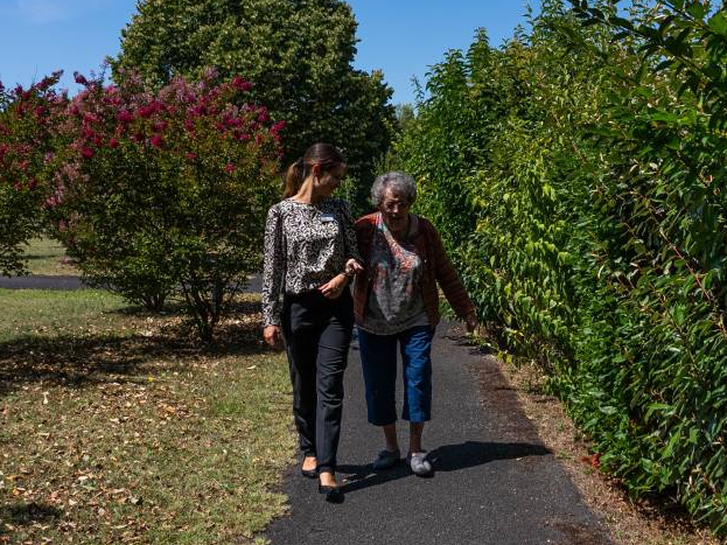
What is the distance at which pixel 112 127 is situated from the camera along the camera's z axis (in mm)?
10863

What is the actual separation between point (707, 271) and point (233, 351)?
26.8 ft

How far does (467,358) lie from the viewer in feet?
32.8

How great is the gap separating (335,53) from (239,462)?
27.9m

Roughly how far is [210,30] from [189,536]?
97.7 feet

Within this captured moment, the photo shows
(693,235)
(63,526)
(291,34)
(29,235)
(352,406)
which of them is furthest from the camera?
(291,34)

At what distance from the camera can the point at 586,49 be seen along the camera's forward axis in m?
2.95

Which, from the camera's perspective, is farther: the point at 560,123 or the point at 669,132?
the point at 560,123

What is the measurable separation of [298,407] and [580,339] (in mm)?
1780

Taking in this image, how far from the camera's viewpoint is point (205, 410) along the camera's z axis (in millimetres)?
7858

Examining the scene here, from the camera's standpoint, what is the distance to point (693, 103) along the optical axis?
324cm

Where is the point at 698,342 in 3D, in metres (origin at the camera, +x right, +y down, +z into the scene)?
(1.22, 0.26, 3.31)

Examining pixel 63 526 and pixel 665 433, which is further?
pixel 63 526

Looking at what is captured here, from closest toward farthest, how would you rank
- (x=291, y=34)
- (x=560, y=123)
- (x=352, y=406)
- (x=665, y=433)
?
(x=665, y=433) < (x=560, y=123) < (x=352, y=406) < (x=291, y=34)

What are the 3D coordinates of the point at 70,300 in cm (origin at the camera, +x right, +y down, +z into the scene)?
(-529, 51, 1619)

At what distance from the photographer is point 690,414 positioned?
365 cm

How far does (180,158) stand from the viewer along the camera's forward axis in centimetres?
1040

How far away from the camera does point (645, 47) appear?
2.38m

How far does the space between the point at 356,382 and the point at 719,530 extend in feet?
18.6

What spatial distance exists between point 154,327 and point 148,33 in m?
23.0

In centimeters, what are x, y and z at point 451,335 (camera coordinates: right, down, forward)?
(114, 82, 1178)

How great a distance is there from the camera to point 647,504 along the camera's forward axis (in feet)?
16.6

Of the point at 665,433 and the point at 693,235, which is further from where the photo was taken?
the point at 665,433
